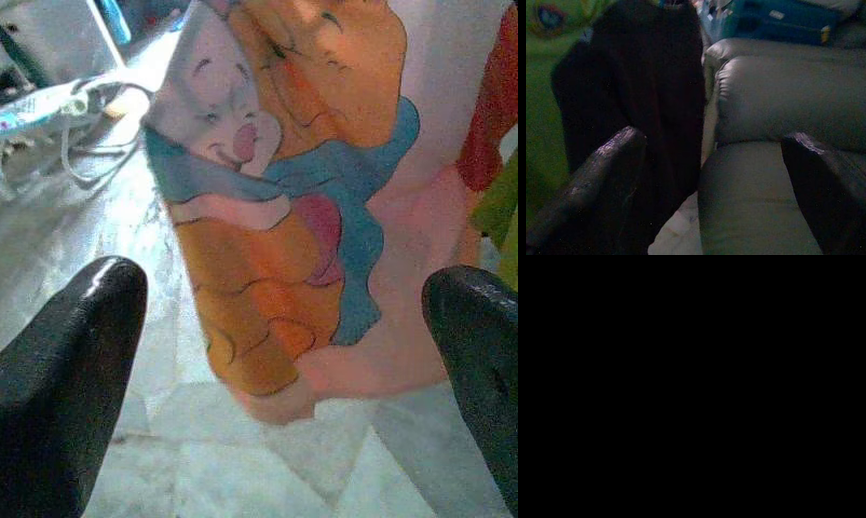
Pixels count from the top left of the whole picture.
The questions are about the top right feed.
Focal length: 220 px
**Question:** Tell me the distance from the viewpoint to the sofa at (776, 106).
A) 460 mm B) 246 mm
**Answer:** A

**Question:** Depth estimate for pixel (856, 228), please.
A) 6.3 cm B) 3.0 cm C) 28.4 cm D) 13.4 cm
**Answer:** A

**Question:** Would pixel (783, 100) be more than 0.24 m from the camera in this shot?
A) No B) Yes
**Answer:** B

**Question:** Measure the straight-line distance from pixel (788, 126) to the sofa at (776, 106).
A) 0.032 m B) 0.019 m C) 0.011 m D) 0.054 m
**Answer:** D

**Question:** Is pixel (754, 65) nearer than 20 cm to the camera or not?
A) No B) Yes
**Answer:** A

